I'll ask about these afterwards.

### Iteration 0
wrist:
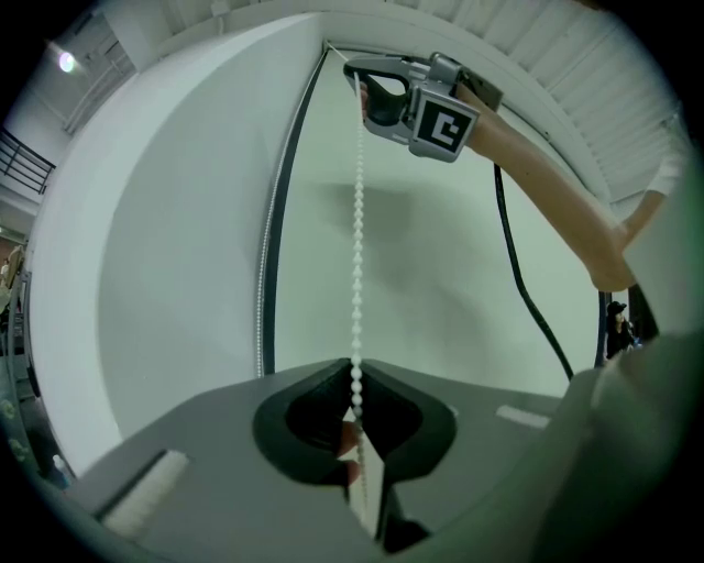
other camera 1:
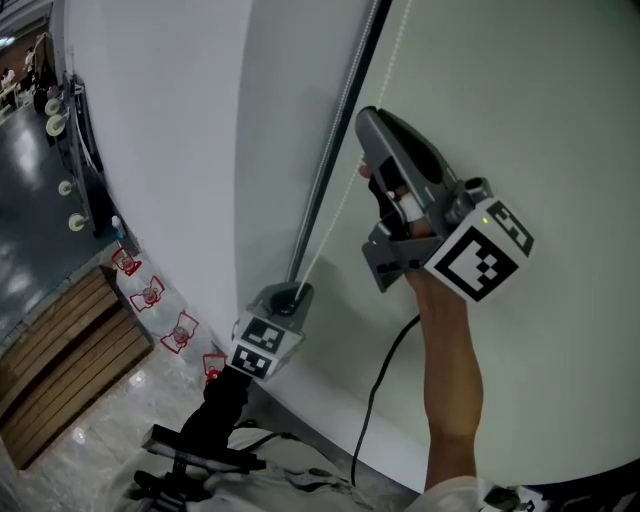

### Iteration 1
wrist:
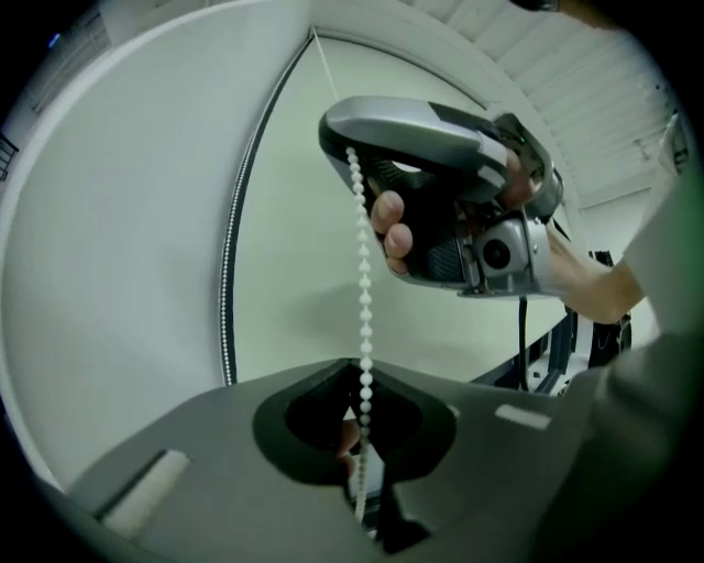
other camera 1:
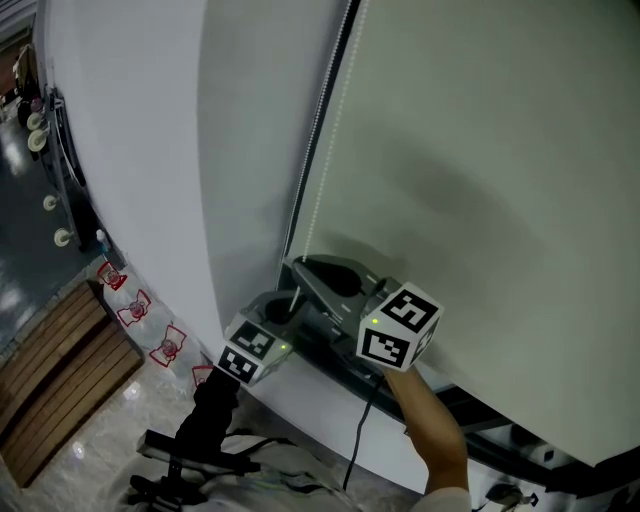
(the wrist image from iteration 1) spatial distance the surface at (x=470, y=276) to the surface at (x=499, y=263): 26 mm
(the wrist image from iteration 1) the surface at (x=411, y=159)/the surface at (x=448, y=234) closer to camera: The surface at (x=411, y=159)
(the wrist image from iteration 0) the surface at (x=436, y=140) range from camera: 126 mm
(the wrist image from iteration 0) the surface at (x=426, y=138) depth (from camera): 129 mm
